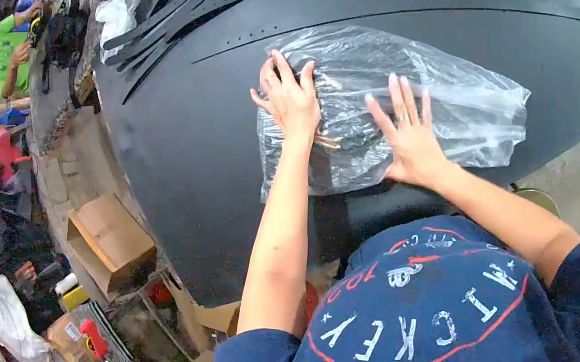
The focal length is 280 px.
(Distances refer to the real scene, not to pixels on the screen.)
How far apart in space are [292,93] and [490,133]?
33.0 centimetres

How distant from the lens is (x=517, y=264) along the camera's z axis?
18.5cm

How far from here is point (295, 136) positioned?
39.7 centimetres

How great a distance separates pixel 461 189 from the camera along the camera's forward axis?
325 mm

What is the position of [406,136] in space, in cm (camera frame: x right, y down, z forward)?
(16.8, -6.7, 37.5)

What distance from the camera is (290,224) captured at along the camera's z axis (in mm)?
370

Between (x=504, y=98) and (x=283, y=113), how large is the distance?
368 mm

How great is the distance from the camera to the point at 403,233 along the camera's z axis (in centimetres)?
35.7

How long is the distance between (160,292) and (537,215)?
1.676 meters

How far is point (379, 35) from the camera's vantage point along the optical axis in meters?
0.379

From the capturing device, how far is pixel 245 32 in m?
0.471

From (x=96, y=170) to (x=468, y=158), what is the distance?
1833 millimetres

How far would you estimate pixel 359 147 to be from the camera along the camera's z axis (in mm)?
419

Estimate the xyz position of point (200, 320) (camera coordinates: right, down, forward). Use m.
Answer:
(-0.537, 0.766, 1.359)

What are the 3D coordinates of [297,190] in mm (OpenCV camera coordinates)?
(10, 14, 389)

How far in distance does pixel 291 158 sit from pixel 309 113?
0.073 m

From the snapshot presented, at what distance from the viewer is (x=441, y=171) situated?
1.139ft
